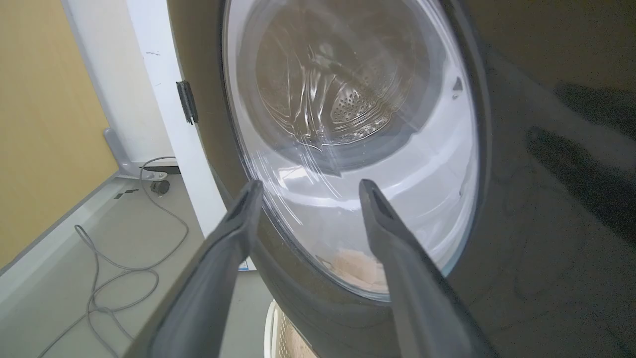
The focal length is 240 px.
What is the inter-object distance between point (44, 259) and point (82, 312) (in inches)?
11.84

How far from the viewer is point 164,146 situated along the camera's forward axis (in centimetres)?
101.6

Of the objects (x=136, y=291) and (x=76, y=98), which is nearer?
(x=136, y=291)

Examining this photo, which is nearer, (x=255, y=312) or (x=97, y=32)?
(x=255, y=312)

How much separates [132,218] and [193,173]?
2.016 ft

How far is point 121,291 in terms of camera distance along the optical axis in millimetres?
625

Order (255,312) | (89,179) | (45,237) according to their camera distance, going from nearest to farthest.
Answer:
(255,312) → (45,237) → (89,179)

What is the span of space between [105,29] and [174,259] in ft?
2.592

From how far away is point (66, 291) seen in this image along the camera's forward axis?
0.627 metres

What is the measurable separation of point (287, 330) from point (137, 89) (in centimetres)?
96.5

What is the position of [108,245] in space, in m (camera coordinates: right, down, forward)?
(-0.664, 0.236, 0.764)

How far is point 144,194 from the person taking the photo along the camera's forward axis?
99.3 cm

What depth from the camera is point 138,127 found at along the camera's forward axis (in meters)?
0.967

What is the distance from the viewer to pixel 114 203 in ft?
3.125

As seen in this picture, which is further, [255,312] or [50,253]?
[50,253]

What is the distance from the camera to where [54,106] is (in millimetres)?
722

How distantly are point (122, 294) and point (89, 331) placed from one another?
9.9cm

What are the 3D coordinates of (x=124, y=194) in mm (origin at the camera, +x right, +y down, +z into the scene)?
(-796, 91, 1001)

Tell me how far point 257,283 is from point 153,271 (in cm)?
31.1

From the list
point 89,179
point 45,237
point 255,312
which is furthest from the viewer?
point 89,179

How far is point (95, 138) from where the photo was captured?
869mm

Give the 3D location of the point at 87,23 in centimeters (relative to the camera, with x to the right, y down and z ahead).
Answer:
(-75.3, -49.5, 76.1)

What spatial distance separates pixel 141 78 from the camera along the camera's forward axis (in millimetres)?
867
